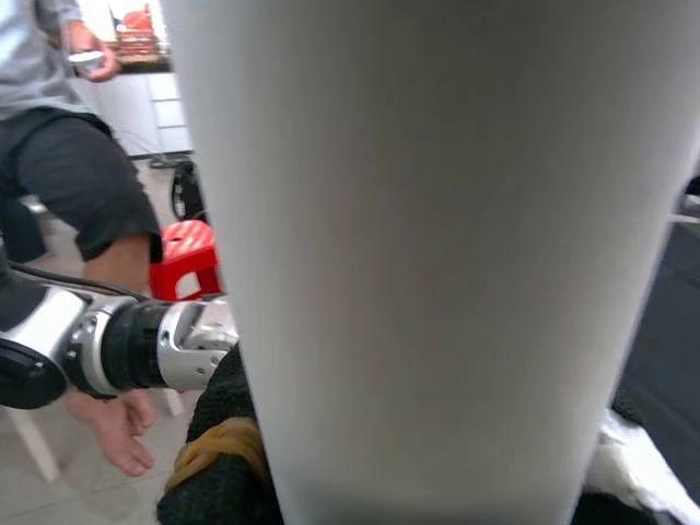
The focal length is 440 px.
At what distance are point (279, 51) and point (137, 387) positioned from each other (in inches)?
10.87

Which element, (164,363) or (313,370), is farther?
(164,363)

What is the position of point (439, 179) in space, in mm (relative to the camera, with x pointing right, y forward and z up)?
(9, 45, 8)

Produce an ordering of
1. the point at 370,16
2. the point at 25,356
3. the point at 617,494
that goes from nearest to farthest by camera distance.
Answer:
the point at 370,16 → the point at 617,494 → the point at 25,356

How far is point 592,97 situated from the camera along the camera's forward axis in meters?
0.043

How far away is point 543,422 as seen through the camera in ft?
0.187

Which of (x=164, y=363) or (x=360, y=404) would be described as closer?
(x=360, y=404)

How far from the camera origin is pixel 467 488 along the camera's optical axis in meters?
0.062

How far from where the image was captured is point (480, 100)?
4.2 cm

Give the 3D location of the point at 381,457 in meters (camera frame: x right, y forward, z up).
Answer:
(0.004, 0.060, -0.027)

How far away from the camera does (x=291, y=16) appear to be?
0.043 m

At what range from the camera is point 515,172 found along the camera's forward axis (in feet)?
0.145

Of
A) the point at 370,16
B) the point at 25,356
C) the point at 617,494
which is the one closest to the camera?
the point at 370,16

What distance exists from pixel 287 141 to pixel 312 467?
1.82 inches

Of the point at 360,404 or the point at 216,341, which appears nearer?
the point at 360,404

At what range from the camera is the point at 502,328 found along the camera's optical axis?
0.050m

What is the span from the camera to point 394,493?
6.3cm

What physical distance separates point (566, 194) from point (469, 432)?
0.106 feet

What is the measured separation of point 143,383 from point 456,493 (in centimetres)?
24.7

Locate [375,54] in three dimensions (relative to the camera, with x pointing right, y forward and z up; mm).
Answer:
(2, 42, 20)

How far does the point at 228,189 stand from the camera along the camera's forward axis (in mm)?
52

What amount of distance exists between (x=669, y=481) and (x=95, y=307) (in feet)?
0.968
